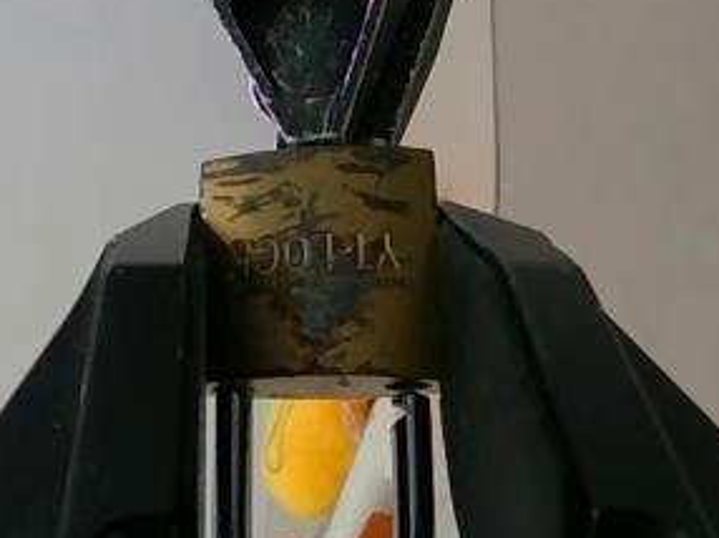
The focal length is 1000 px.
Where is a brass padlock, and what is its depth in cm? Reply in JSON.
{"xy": [315, 265], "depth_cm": 9.0}
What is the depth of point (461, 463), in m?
0.085
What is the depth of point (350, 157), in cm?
9.3
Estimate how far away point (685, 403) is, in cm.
6.8
